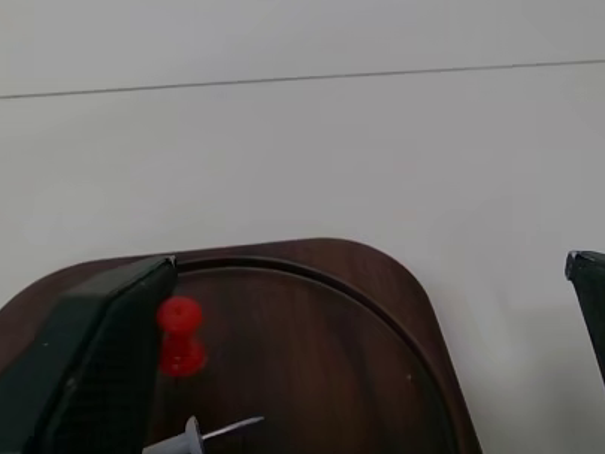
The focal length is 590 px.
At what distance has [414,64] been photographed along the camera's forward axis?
0.217 meters

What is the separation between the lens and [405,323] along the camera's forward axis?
0.425 ft

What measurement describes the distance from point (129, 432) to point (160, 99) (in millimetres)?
143

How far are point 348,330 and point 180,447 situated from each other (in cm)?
4.2

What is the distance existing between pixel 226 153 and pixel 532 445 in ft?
0.381

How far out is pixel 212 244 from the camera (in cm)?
15.7

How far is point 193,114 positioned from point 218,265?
7.2cm

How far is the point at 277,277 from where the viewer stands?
0.456 ft

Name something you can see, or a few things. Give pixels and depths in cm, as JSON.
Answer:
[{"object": "tray", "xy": [321, 294], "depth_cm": 13.5}]

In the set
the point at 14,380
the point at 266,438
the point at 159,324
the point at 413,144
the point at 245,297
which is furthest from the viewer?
the point at 413,144

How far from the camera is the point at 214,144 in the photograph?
0.184 m

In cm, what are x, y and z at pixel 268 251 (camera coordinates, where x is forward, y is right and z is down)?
(14.4, -0.8, 0.6)

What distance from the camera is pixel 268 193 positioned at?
170 mm

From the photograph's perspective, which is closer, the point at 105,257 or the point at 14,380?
the point at 14,380

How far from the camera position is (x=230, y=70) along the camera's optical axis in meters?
0.211

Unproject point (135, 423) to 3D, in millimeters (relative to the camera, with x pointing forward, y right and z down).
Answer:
(80, -23, 26)

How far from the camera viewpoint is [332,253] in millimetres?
143

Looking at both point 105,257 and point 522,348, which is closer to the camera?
point 522,348
